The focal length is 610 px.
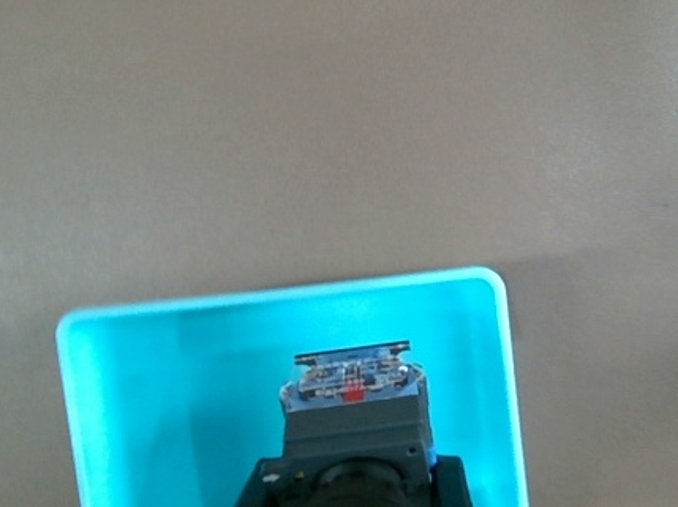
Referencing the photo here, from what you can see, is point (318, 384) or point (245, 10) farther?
point (245, 10)

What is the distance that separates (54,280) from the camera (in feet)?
0.918

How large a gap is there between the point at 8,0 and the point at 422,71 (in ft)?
0.595

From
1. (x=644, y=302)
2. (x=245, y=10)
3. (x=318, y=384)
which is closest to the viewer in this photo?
(x=318, y=384)

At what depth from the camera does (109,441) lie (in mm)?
218

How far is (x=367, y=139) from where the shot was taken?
0.257 metres

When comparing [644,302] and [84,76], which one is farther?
[84,76]

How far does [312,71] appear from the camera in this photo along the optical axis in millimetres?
260

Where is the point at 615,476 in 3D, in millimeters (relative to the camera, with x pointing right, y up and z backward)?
(117, -94, -247)

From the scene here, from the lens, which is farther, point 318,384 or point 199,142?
point 199,142

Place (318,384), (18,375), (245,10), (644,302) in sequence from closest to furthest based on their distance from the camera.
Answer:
(318,384), (644,302), (245,10), (18,375)

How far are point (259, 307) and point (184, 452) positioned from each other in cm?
6.9

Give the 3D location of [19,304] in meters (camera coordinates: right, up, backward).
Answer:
(-0.140, -0.022, -0.282)

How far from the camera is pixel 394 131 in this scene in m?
0.256

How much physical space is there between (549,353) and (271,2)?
7.40 inches

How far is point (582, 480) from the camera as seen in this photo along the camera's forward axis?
0.816ft

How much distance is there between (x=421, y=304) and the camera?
0.256 m

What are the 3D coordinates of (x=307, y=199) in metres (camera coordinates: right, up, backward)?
(-0.013, 0.023, -0.262)

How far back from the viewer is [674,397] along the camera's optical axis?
24.2 centimetres

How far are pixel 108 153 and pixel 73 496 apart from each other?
15.3 centimetres

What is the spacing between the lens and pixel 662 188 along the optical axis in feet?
0.788

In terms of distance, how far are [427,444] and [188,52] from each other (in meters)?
0.199

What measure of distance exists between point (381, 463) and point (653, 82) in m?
0.197
